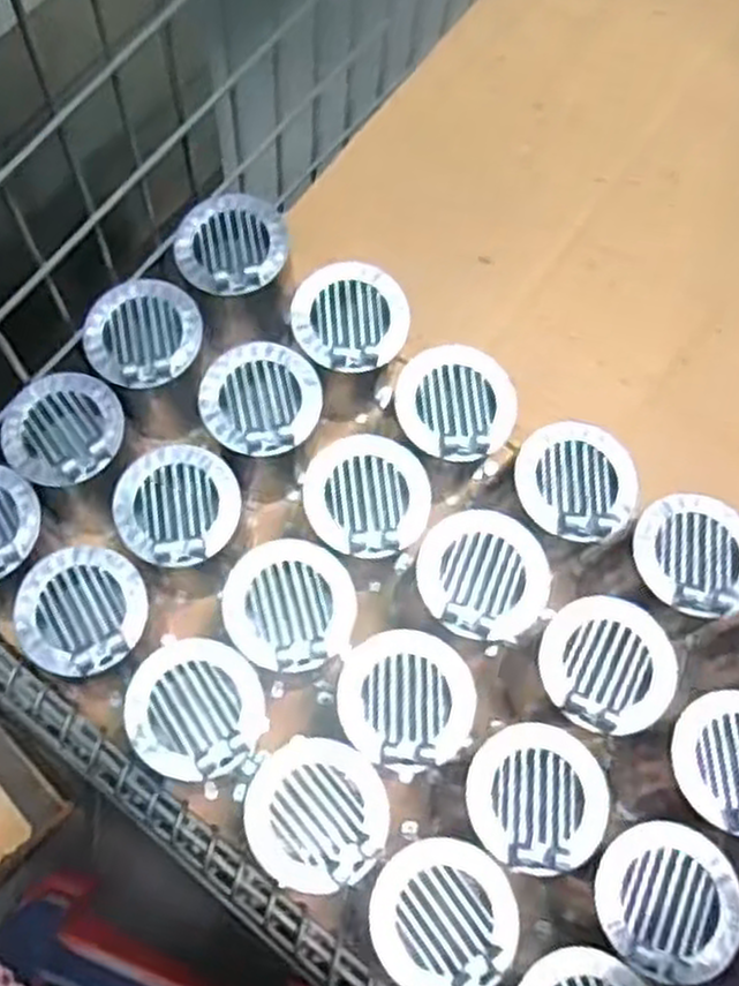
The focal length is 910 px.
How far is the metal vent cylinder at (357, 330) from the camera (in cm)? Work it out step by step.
Edges: (347, 261), (347, 420)
Real span ≈ 12.5 cm
Span in pixels = 420 − 261 = 159 px
Distance from the camera = focal length × real span / span in pixels = 910 × 12.5 / 159 = 71.5 cm
